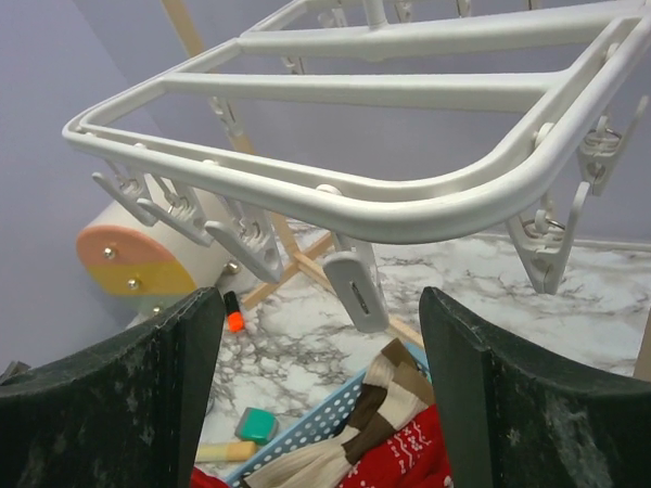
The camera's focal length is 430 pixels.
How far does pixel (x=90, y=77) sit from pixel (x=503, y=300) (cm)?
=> 87.8cm
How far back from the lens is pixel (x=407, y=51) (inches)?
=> 10.9in
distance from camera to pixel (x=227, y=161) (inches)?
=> 7.1in
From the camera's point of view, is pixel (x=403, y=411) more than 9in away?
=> Yep
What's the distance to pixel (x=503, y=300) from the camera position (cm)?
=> 64.1cm
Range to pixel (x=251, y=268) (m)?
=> 0.219m
